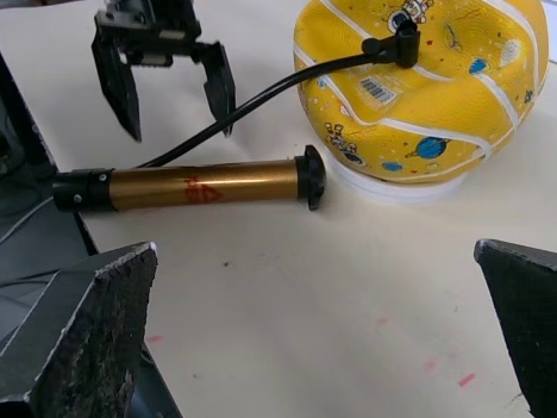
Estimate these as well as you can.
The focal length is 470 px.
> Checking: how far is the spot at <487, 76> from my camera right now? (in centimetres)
Approximately 27.5 centimetres
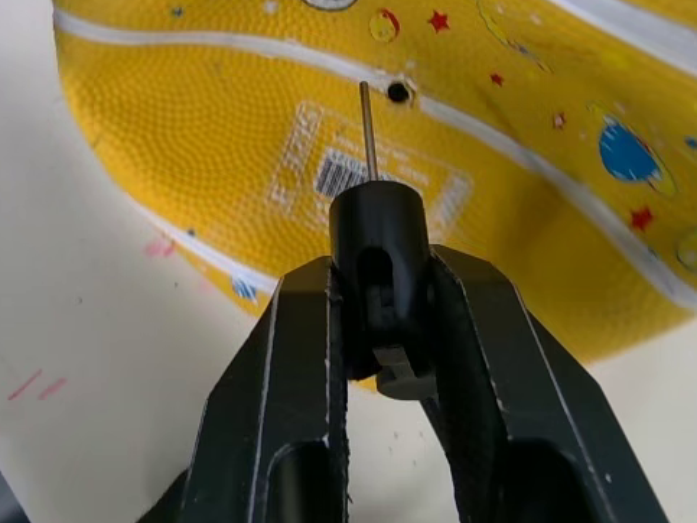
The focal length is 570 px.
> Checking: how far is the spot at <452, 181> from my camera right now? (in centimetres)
Approximately 13.9 centimetres
